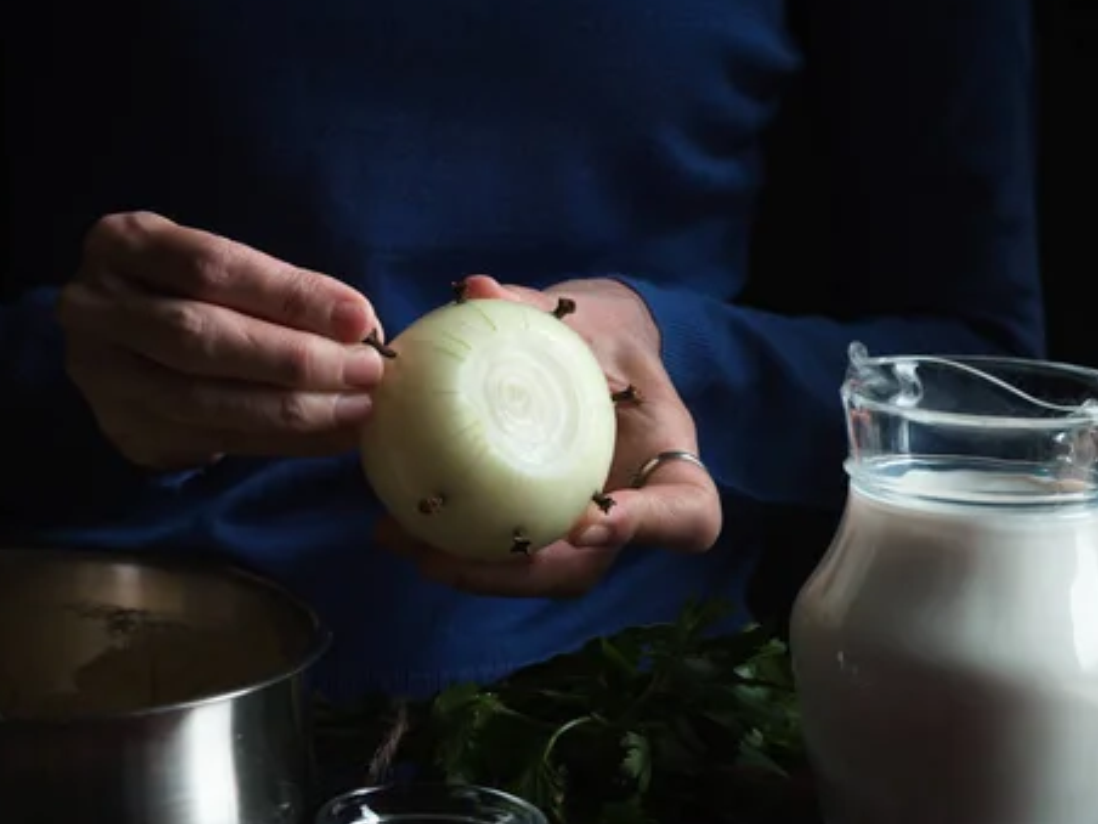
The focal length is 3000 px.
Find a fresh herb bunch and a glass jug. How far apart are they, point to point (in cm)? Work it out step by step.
Fresh herb bunch: at (606, 735), depth ≈ 111.3 cm
Glass jug: at (985, 621), depth ≈ 103.9 cm
Gap in the image plane ≈ 13.6 cm
Depth gap = 111.3 - 103.9 = 7.4 cm
Distance = sqrt(gap in the image plane^2 + depth gap^2) = sqrt(13.6^2 + 7.4^2) = 15.5 cm
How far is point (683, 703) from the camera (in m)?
1.133
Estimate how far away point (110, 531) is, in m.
1.283
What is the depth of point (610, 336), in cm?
122.6
